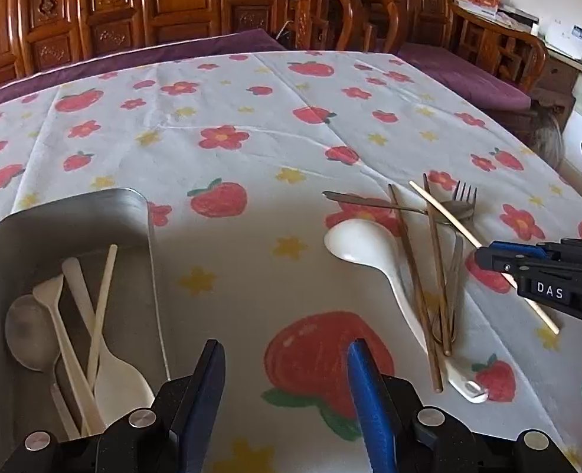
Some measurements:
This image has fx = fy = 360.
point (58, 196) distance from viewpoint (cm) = 29.7
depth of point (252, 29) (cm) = 115.2
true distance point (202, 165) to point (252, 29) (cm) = 105.8
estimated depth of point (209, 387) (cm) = 9.7
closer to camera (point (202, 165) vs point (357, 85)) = point (202, 165)
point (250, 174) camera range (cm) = 33.6
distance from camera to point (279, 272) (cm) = 25.4
